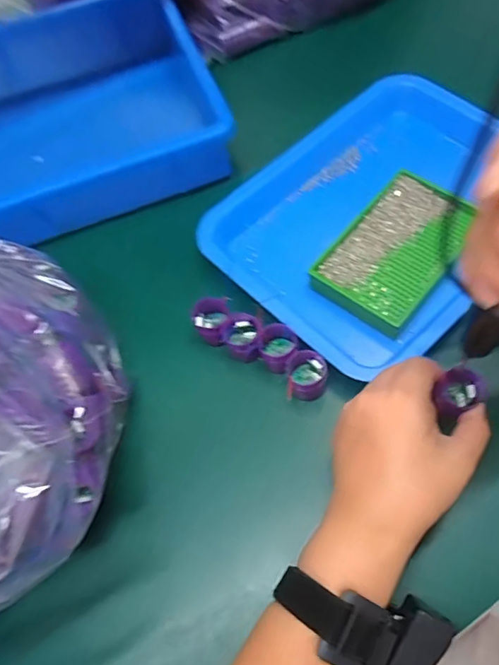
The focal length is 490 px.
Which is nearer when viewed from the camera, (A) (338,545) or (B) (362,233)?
(A) (338,545)

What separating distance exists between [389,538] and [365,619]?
0.139ft

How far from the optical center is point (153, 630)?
318 millimetres

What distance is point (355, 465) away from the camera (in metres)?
0.265

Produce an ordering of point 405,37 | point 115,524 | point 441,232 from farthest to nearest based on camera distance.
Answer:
point 405,37
point 441,232
point 115,524

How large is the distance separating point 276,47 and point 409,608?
1.969ft

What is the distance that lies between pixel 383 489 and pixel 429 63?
2.508 feet

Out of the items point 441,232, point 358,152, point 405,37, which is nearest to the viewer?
point 441,232

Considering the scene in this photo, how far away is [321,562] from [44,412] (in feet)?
0.630

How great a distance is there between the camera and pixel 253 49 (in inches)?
23.74

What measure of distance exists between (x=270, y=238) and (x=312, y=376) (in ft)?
0.490

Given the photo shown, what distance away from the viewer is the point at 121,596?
0.334 meters

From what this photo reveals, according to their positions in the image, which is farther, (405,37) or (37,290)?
(405,37)

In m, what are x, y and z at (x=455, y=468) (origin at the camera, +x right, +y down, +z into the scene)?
(0.119, 0.079, 0.258)

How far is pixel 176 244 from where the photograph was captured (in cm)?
48.9

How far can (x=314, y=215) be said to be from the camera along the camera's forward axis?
1.561ft

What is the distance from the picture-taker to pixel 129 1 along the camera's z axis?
1.903 ft

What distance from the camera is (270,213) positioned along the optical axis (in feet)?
1.535

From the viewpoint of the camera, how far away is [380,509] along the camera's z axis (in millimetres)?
249

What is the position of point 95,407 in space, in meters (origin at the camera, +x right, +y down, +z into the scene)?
(-0.098, 0.053, 0.339)

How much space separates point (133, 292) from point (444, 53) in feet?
2.095

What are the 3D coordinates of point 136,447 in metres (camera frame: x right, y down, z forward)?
(-0.085, 0.093, 0.391)
